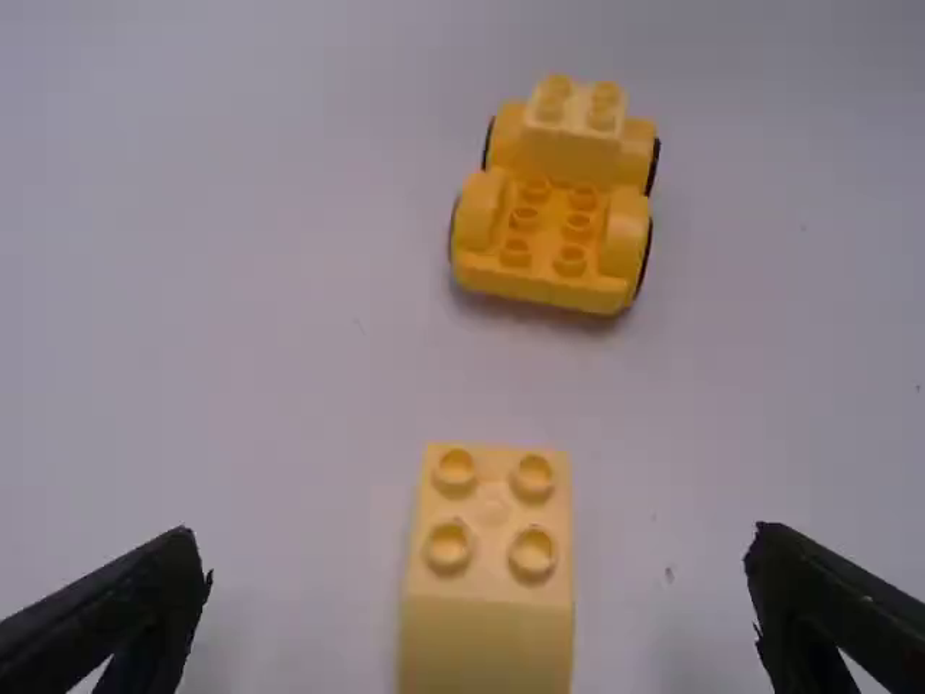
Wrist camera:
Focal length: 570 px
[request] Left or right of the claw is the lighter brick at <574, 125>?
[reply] The answer is right.
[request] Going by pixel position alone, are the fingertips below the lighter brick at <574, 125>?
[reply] Yes.
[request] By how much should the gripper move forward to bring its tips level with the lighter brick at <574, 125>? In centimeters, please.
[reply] Approximately 12.1 cm.
